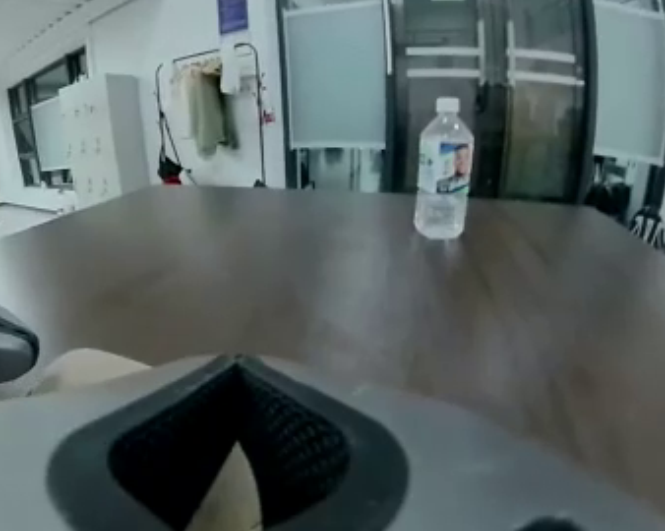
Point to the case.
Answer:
(77,372)

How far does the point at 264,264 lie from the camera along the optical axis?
1.220ft

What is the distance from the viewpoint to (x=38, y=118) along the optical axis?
298.9 cm

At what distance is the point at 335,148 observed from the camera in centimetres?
269.0

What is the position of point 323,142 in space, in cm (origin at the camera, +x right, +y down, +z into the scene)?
(-4.2, -111.2, 259.7)

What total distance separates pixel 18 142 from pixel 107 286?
22.028 feet

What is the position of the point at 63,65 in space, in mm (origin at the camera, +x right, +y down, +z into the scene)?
(-3875, -2989, 2577)

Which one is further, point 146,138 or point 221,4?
point 146,138

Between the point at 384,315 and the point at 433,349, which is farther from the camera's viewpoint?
the point at 384,315

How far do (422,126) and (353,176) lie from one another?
769 millimetres

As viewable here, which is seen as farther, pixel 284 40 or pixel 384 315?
pixel 284 40

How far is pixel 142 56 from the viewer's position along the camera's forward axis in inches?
84.30

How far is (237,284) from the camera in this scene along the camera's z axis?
32.6 centimetres

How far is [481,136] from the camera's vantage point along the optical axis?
7.414 ft

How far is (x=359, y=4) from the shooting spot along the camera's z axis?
1.971 m

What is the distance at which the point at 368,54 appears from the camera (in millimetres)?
2154

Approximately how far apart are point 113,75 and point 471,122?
3.332 meters

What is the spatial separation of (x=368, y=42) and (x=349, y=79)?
0.355 meters
